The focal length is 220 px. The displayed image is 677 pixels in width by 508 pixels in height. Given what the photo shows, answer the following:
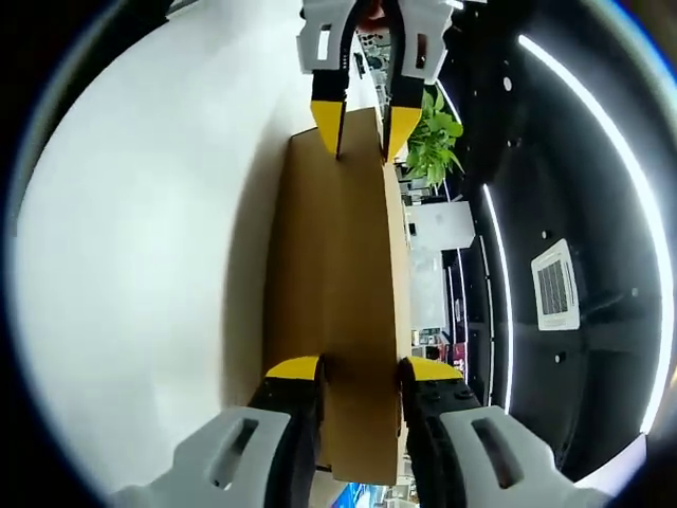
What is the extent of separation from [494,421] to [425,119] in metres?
0.778

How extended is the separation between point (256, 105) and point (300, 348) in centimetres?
19.5

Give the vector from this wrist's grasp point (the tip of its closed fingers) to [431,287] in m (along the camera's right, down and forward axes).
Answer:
(0.415, 0.103, 1.061)

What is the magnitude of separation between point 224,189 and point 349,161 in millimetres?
90

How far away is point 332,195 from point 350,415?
138 mm

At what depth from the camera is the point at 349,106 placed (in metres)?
0.468

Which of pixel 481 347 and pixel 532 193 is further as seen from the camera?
pixel 481 347

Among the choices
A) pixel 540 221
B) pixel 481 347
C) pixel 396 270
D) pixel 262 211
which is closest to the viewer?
pixel 396 270

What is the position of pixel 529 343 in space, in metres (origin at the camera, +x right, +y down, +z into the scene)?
(2.715, 1.313, 2.487)

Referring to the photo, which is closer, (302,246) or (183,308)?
(183,308)

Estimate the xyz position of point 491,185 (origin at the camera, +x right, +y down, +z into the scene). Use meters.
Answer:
(2.601, -1.393, 3.508)

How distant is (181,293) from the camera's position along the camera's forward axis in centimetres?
8.6

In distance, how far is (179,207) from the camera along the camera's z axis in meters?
0.087

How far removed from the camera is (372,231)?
0.128 meters

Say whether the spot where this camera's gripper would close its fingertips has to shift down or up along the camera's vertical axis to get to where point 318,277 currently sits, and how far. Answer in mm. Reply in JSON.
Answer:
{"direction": "up", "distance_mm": 44}

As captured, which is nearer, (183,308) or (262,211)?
(183,308)

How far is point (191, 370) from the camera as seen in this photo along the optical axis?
81mm

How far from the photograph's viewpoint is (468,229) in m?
5.183

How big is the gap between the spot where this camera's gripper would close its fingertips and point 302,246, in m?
0.081

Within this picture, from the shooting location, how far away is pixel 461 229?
5232 mm

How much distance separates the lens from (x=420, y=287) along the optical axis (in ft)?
3.896

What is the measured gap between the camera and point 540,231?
2.226 meters

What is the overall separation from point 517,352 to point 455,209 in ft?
12.419

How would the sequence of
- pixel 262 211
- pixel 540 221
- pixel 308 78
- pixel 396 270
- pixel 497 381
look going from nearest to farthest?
pixel 396 270 → pixel 262 211 → pixel 308 78 → pixel 540 221 → pixel 497 381

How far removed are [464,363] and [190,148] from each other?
146.41 inches

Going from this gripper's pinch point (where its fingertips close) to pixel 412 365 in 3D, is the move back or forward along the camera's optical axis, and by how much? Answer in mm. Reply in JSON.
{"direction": "back", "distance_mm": 34}

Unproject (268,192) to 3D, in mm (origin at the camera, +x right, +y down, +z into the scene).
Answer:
(-70, -54, 165)
